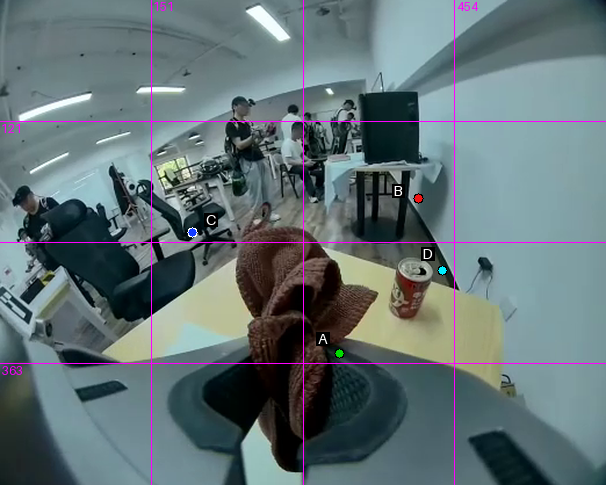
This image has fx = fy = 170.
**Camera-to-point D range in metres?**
1.19

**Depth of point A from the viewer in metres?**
0.08

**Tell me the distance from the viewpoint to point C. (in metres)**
1.66

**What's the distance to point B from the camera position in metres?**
1.81

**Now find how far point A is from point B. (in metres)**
2.24

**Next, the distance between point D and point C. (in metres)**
2.36

